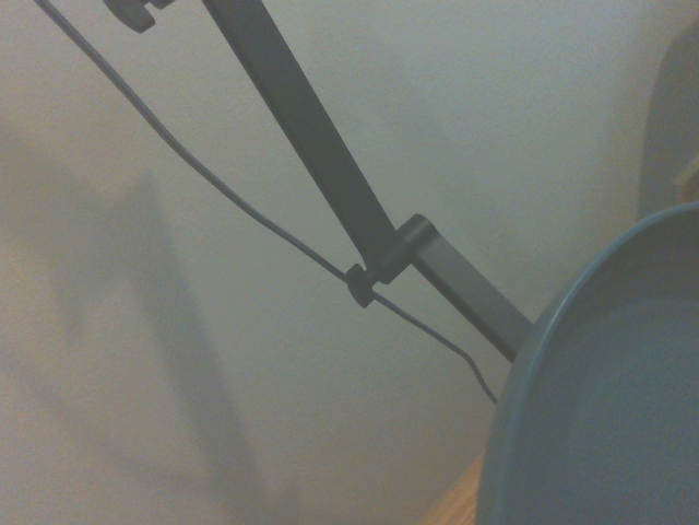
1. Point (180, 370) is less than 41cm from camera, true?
No.
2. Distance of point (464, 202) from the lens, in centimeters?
72.0
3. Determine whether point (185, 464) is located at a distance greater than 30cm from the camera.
Yes.
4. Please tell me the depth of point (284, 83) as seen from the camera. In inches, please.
15.9
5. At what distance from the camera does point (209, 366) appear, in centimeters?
57.6
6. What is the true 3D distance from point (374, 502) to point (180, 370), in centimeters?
32.8
